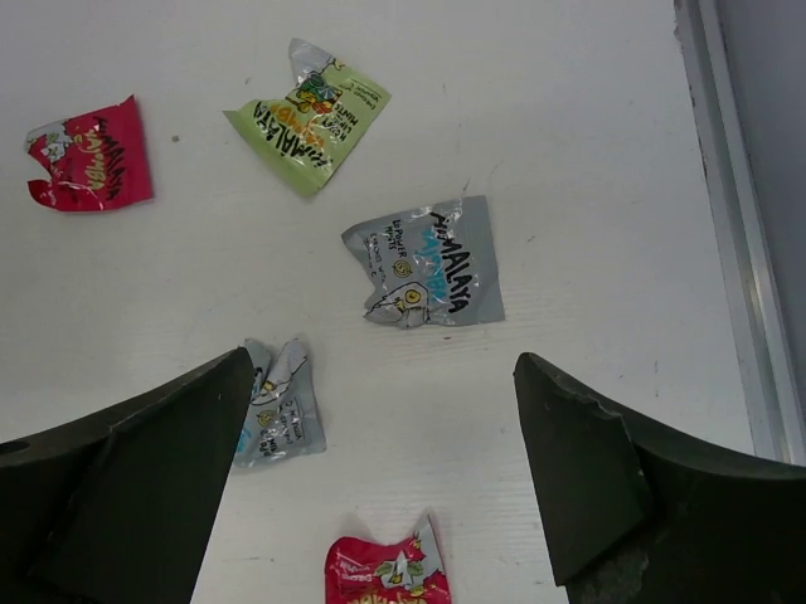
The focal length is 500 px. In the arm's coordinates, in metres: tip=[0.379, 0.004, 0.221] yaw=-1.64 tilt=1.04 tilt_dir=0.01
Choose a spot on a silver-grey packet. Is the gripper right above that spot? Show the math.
Silver-grey packet: pixel (426, 257)
Spot straight below the gripper: (433, 374)
Gap right in the picture ≈ -0.005 m
Gap up in the picture ≈ 0.082 m
Picture right, in the arm's axes = (cos(yaw), sin(yaw)) = (cos(-1.64), sin(-1.64)) = (-0.069, -0.998)
Picture up, in the arm's axes = (-sin(yaw), cos(yaw)) = (0.998, -0.069)
Move = gap right × picture right + gap up × picture up = -0.005 × (-0.069, -0.998) + 0.082 × (0.998, -0.069) = (0.082, -0.001) m
New position = tip + move = (0.379, 0.004) + (0.082, -0.001) = (0.461, 0.003) m
Distance to move = √(0.082² + (-0.001)²) = 0.082 m
Lined up (within 0.02 m)? 0.082 ≥ 0.02, so no
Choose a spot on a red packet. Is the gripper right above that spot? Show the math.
Red packet: pixel (91, 151)
Spot straight below the gripper: (433, 374)
Gap right in the picture ≈ -0.275 m
Gap up in the picture ≈ 0.175 m
Picture right, in the arm's axes = (cos(yaw), sin(yaw)) = (cos(-1.64), sin(-1.64)) = (-0.069, -0.998)
Picture up, in the arm's axes = (-sin(yaw), cos(yaw)) = (0.998, -0.069)
Move = gap right × picture right + gap up × picture up = -0.275 × (-0.069, -0.998) + 0.175 × (0.998, -0.069) = (0.194, 0.262) m
New position = tip + move = (0.379, 0.004) + (0.194, 0.262) = (0.573, 0.266) m
Distance to move = √(0.194² + 0.262²) = 0.326 m
Lined up (within 0.02 m)? 0.326 ≥ 0.02, so no
